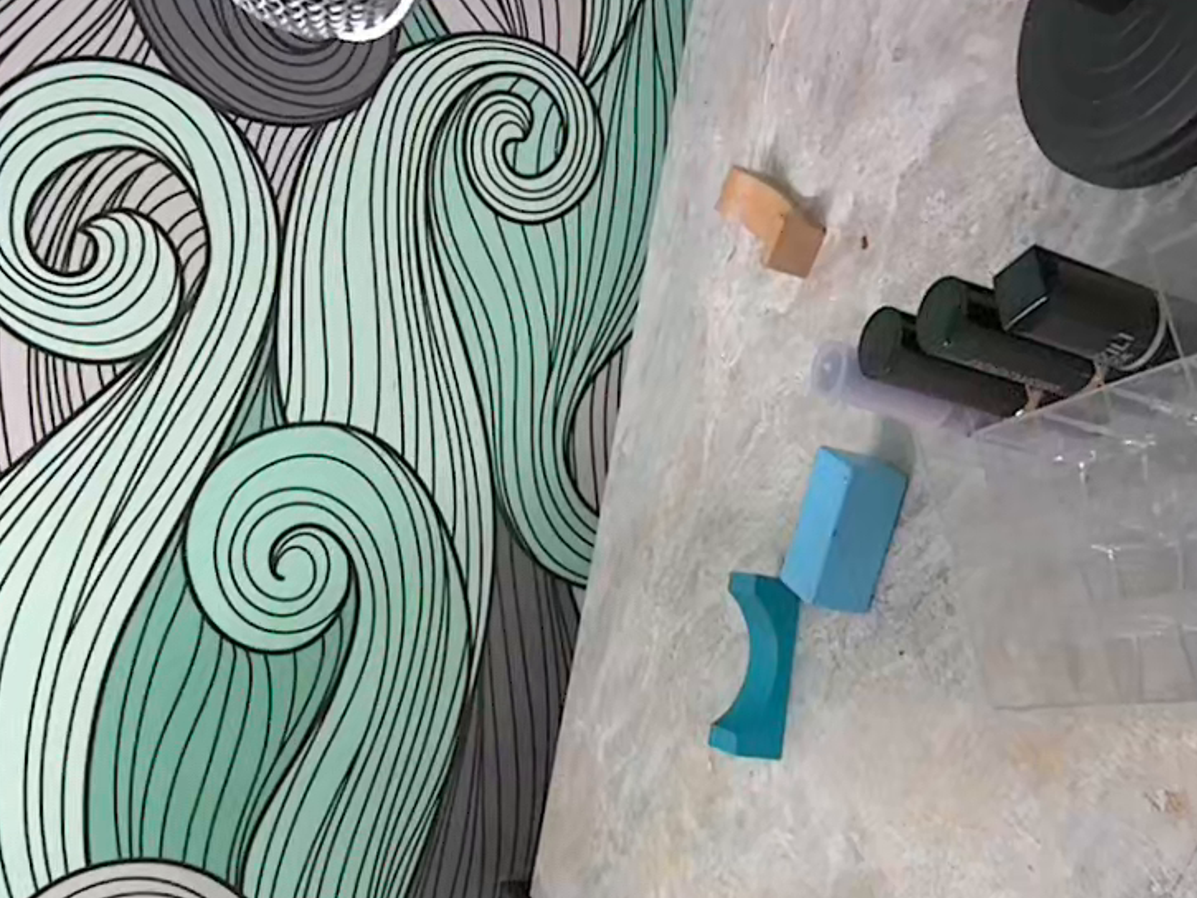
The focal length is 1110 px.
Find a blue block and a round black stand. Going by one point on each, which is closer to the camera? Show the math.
Blue block: at (854, 497), depth ~ 44.0 cm
Round black stand: at (1140, 85), depth ~ 35.0 cm
Comparison: 35.0 < 44.0
Answer: round black stand
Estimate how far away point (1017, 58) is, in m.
0.403
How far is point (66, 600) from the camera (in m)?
0.611
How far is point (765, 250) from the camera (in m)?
0.550
